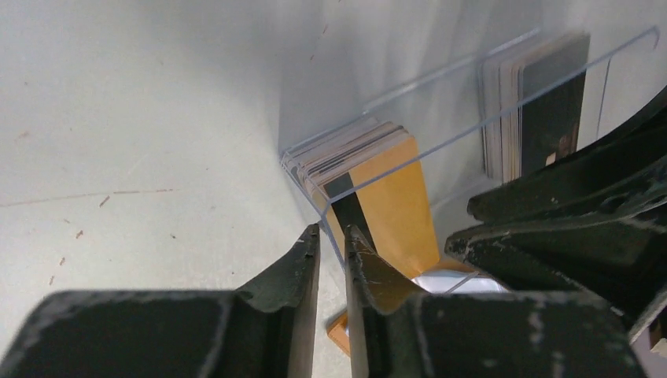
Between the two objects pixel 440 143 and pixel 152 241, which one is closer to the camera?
pixel 152 241

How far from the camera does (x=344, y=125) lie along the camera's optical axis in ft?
0.608

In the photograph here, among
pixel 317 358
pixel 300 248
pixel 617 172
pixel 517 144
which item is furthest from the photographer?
pixel 317 358

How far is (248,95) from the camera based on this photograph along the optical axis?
0.516 feet

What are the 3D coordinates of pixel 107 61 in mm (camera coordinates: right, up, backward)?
(-88, 49, -129)

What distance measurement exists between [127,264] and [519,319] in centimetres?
18.2

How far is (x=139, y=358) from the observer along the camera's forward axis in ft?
0.099

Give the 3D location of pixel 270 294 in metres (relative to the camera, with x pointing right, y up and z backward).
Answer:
(-0.014, -0.023, -0.075)

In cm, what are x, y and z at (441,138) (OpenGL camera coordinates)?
(6.8, 3.3, -21.9)

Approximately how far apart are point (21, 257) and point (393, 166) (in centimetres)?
16.8

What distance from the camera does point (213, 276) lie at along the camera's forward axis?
0.625ft

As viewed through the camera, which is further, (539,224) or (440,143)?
(440,143)

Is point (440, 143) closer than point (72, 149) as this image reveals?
No

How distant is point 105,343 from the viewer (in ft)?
0.102

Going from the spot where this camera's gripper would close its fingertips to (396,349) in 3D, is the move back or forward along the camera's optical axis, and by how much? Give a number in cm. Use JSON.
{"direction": "back", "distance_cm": 10.5}

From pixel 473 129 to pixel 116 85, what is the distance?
0.204 m

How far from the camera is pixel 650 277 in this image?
0.125m

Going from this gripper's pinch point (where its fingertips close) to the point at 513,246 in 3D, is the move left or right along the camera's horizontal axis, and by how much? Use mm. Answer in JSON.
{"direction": "right", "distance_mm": 84}

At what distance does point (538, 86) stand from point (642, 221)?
0.110 m

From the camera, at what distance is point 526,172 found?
0.223 m

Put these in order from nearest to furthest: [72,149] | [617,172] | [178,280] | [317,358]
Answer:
1. [72,149]
2. [617,172]
3. [178,280]
4. [317,358]

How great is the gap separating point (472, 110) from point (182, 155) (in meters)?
0.176

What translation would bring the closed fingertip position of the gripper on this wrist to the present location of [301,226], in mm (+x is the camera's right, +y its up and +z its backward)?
(-19, -3, -53)

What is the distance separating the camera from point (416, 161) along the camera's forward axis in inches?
6.26

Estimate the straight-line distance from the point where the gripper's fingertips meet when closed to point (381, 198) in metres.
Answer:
0.029

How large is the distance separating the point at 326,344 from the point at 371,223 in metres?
0.144

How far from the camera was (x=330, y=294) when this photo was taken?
237mm
